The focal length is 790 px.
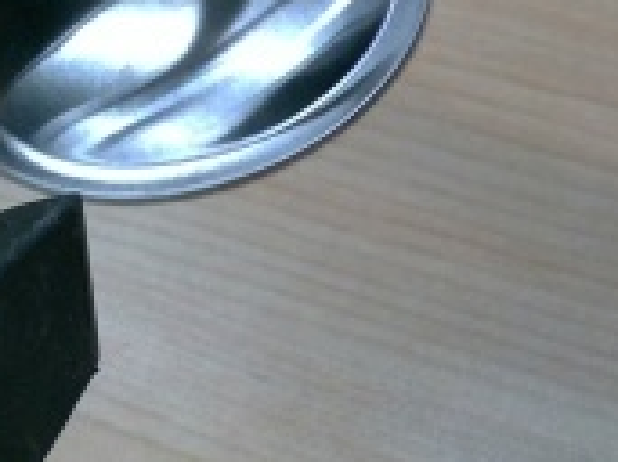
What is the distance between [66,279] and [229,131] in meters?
0.111

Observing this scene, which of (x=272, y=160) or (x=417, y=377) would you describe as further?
(x=272, y=160)

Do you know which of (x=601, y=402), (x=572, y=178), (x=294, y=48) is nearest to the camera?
(x=601, y=402)

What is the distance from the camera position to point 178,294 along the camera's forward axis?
17.9 centimetres

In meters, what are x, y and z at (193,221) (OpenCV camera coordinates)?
(-0.027, -0.002, 0.188)

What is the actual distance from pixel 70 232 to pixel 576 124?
0.442ft

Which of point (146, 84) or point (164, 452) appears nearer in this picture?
point (164, 452)

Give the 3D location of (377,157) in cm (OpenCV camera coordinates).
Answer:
(1.7, -1.8, 18.9)

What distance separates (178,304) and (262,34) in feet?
0.249

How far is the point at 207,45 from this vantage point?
0.207 meters

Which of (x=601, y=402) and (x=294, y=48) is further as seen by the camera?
(x=294, y=48)

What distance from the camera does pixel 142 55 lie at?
208mm

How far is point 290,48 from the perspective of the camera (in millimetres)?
204

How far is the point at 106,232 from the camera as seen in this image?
7.51 inches

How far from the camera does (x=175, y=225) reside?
188 millimetres

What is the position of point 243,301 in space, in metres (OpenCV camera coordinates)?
(-0.014, 0.015, 0.176)

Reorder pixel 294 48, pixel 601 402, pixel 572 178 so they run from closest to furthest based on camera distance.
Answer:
pixel 601 402 < pixel 572 178 < pixel 294 48

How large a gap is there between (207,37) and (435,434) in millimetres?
117

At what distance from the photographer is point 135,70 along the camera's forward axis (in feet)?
0.679

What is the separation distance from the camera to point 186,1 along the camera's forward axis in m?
0.212

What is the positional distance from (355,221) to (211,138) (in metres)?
0.043

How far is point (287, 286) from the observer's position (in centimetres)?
17.6

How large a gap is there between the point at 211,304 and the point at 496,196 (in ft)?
0.226
